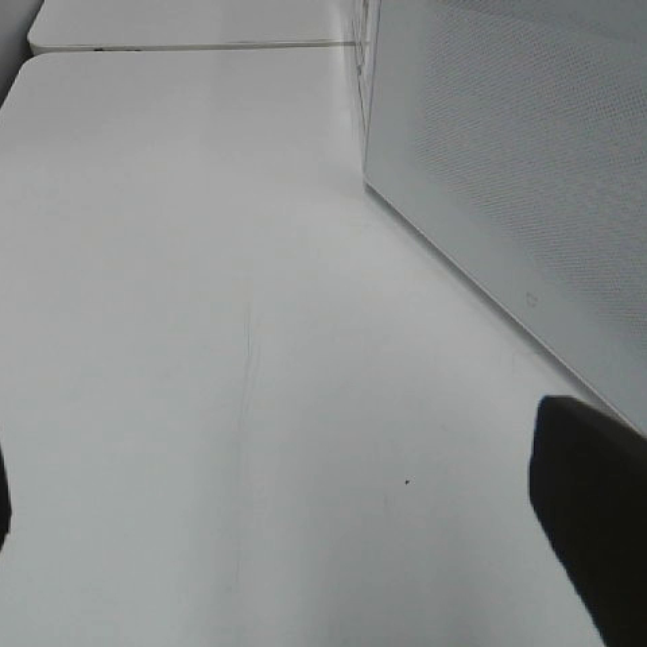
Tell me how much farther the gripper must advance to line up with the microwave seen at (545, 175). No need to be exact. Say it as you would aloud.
Twenty-six centimetres

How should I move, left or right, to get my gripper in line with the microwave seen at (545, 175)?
Right

